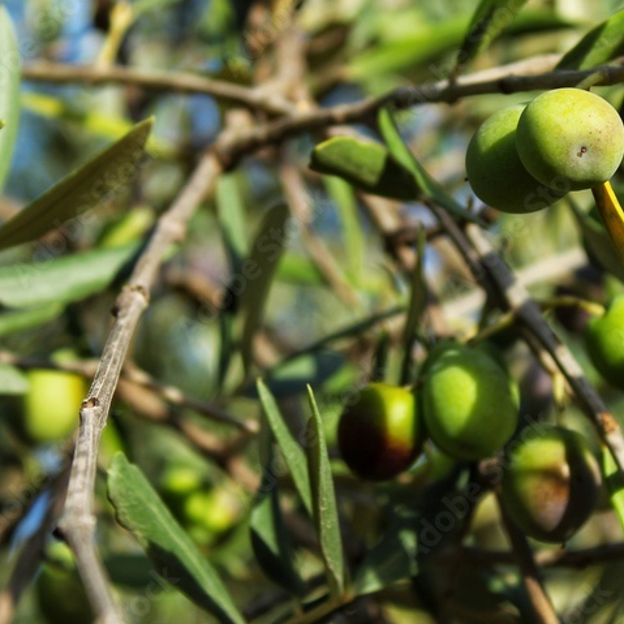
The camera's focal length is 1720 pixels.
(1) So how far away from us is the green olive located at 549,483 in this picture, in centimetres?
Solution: approx. 29.5 cm
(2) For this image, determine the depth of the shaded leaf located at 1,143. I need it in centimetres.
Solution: approx. 34.3 cm
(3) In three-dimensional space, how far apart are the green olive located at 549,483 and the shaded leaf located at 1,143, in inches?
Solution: approx. 5.1 in
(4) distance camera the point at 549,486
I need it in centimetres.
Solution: approx. 29.5 cm
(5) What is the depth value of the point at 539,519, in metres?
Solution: approx. 0.296 m
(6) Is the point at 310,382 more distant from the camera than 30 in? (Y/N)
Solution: N
